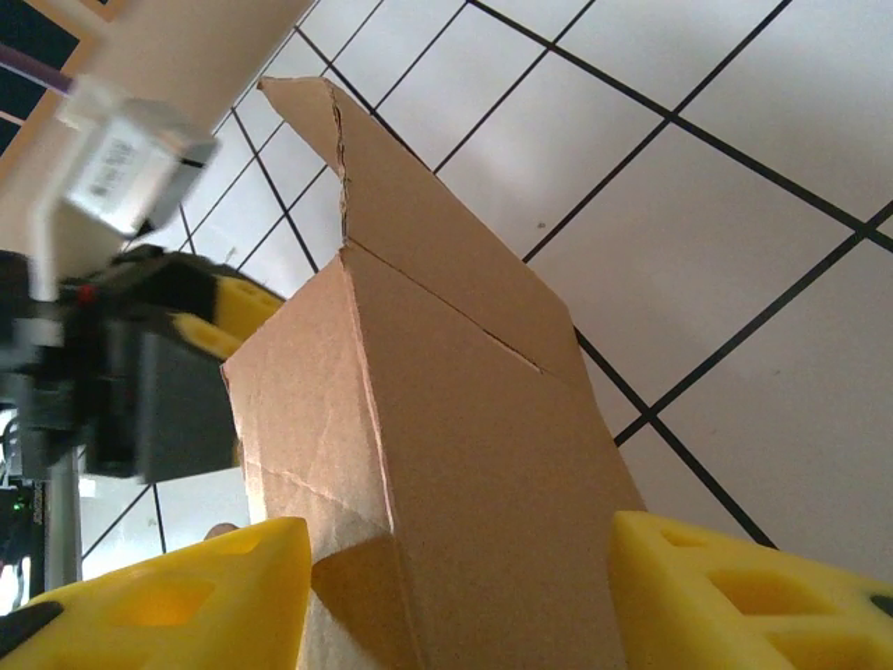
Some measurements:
L/R offset from the jaws to the box at (416,415):
left by 8 millimeters
the box at (416,415) offset from fingertips along pointing direction:
21 millimeters
